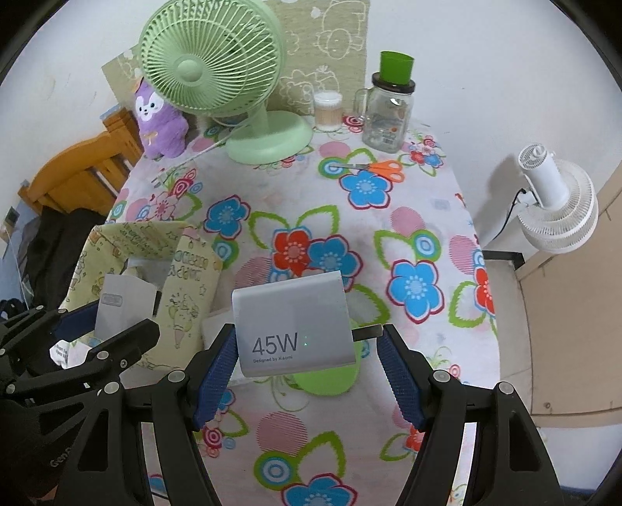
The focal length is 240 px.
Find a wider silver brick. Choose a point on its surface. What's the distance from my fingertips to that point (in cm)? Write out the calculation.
Where the fingertips would meet: pixel (311, 332), depth: about 12.9 cm
Wider silver brick: pixel (294, 331), depth: about 10.7 cm
Forward = object depth - fingertip depth = 10.7 - 12.9 = -2.2 cm
Right of the fingertips: about -0.8 cm
Down from the fingertips: about -0.7 cm
Total distance = sqrt(forward^2 + right^2 + down^2) = sqrt((-2.2)^2 + (-0.8)^2 + (-0.7)^2) = 2.4 cm
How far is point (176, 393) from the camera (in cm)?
6.4
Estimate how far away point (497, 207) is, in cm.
67.2
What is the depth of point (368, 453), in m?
0.20
